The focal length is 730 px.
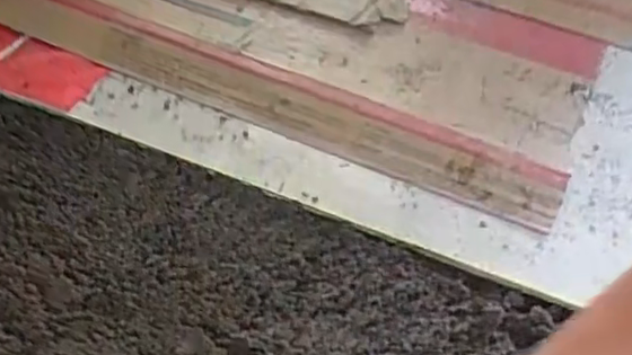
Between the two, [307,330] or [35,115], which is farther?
[35,115]

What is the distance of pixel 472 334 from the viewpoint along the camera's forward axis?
665 mm

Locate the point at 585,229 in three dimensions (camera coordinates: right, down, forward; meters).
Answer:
(0.290, 0.056, 0.779)

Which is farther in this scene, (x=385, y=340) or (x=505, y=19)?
(x=505, y=19)

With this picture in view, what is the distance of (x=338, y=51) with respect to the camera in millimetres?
967

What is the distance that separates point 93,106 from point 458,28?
1.821 feet

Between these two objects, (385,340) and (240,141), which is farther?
(240,141)

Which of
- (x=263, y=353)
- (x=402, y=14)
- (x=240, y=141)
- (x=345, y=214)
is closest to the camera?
(x=263, y=353)

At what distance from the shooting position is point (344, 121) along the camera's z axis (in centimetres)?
87.2

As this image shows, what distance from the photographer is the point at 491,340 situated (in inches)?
25.97

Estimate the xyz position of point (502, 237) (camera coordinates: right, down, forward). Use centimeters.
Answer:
(19.6, 6.3, 76.1)

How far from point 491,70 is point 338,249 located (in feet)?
1.36

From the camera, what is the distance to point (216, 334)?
2.082 ft

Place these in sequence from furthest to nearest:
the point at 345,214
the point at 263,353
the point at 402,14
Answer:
1. the point at 402,14
2. the point at 345,214
3. the point at 263,353

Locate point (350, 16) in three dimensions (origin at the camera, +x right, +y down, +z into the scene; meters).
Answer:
(0.050, -0.232, 1.054)

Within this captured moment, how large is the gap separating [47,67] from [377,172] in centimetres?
40.9

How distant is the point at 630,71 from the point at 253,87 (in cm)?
52.0

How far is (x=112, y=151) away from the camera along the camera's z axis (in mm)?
799

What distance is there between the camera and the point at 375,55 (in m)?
0.98

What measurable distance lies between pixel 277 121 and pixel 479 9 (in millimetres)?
467

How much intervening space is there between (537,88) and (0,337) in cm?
71.7

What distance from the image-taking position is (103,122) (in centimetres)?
82.9

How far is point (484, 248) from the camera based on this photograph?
2.460 feet
